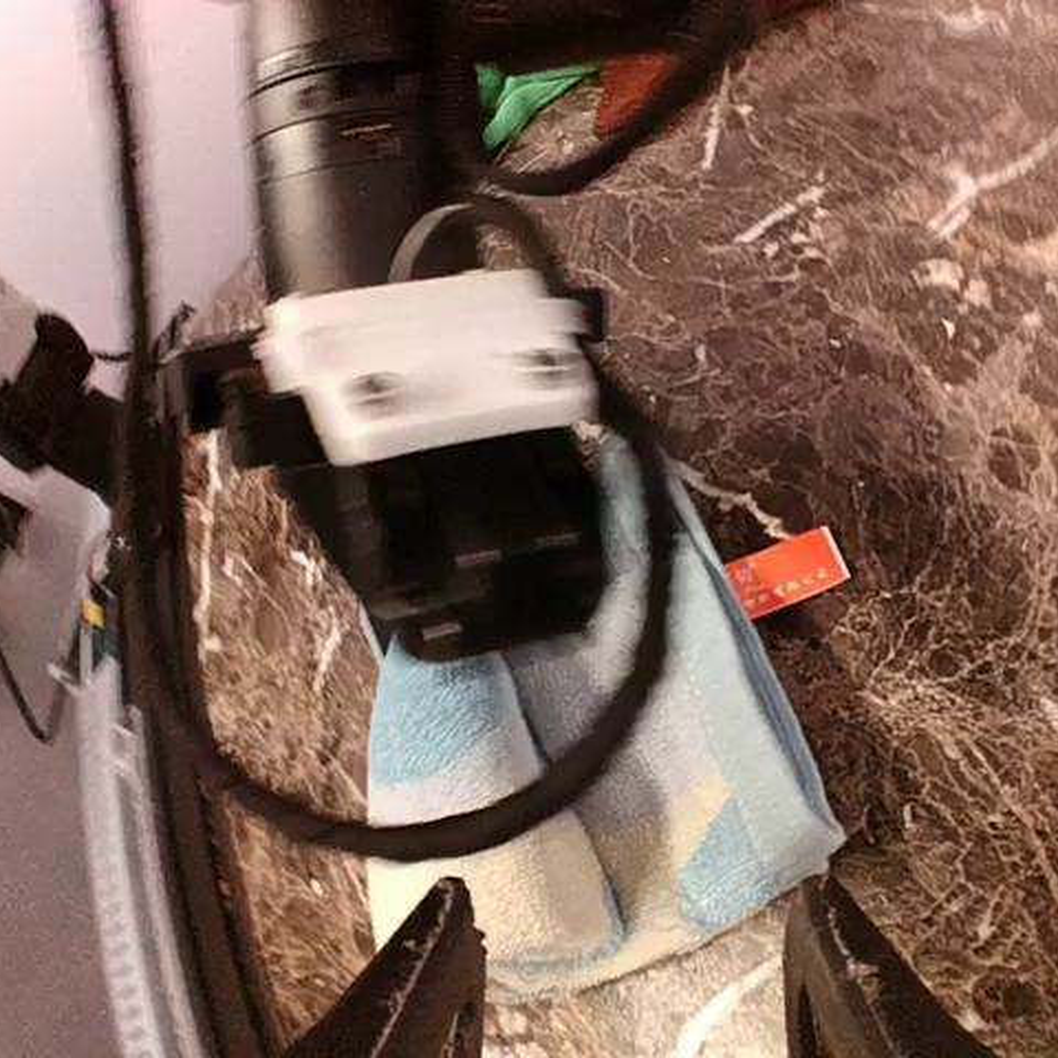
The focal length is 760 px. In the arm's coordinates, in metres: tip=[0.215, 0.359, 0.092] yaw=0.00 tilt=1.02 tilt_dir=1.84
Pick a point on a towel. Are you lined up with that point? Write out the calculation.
Towel: at (708, 816)
Spot straight below the gripper: (749, 915)
Error right in the image ≈ -0.009 m
Error up in the image ≈ 0.022 m
Image right, in the arm's axes = (cos(yaw), sin(yaw)) = (cos(0.00), sin(0.00)) = (1.000, 0.000)
Image up, in the arm's axes = (-sin(yaw), cos(yaw)) = (0.000, 1.000)
Move = error right × image right + error up × image up = -0.009 × (1.000, 0.000) + 0.022 × (0.000, 1.000) = (-0.009, 0.022) m
Goal = tip + move = (0.215, 0.359) + (-0.009, 0.022) = (0.206, 0.381) m
Distance to move = √((-0.009)² + 0.022²) = 0.024 m
Lined up (within 0.02 m)? 0.024 ≥ 0.02, so no
